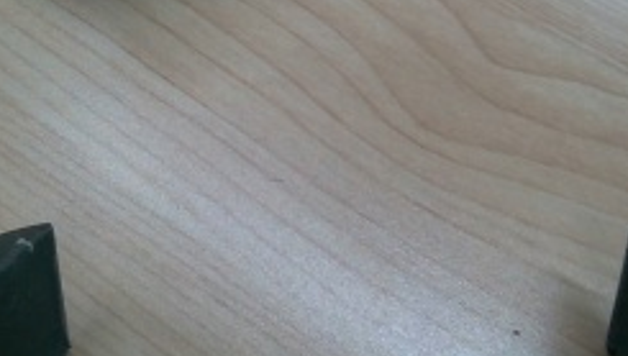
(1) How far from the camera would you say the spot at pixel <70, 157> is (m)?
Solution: 0.113 m
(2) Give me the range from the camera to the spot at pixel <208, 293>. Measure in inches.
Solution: 4.0 in
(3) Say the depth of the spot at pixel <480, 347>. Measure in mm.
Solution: 98 mm
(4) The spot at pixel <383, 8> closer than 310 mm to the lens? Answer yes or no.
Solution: yes
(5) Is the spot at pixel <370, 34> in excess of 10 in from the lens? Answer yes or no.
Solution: no
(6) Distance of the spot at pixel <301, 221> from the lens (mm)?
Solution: 108 mm
